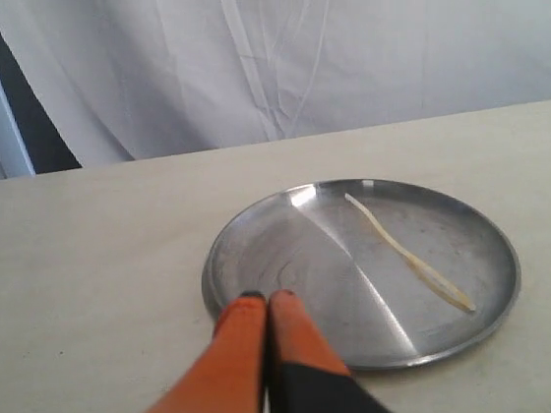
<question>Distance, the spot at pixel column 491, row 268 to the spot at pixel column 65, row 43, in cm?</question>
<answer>63.6 cm.</answer>
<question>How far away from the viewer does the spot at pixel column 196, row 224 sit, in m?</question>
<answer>0.520 m.</answer>
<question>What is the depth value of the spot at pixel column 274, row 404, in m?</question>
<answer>0.097 m.</answer>
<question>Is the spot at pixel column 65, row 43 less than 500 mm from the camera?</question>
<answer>No.</answer>
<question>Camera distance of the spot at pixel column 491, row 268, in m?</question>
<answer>0.410 m.</answer>
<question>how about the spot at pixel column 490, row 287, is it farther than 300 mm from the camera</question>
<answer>Yes.</answer>
